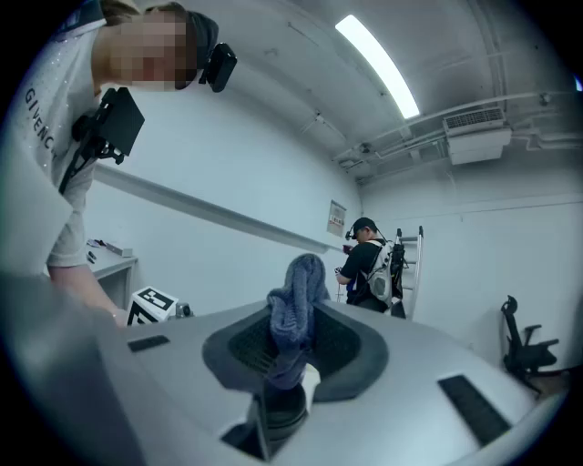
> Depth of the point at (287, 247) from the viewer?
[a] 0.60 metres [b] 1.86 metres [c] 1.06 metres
[b]
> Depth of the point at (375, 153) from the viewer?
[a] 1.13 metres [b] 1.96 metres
[b]
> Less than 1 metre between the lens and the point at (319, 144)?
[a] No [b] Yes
[a]
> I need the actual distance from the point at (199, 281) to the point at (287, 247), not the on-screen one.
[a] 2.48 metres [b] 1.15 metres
[b]
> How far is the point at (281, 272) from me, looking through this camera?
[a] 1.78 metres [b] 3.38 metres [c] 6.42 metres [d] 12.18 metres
[a]
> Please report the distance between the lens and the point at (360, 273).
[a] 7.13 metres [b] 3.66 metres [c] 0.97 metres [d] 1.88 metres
[c]
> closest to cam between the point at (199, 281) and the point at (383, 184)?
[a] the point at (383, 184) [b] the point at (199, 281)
[b]
